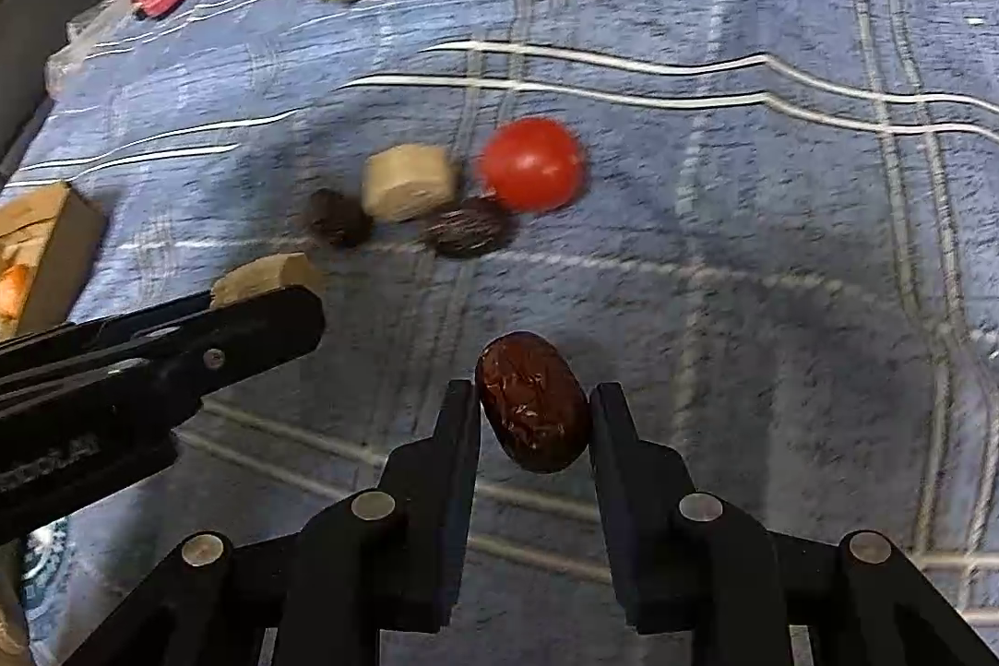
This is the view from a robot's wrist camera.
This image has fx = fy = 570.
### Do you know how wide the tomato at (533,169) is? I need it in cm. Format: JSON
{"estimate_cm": 3.0}

